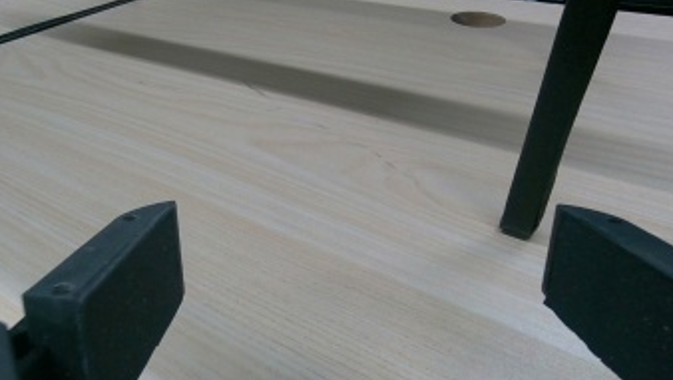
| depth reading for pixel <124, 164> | 14.9 centimeters |
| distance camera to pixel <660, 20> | 27.0 centimeters |
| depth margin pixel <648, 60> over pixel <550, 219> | 9.4 centimeters |
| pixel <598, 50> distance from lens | 8.5 centimeters |
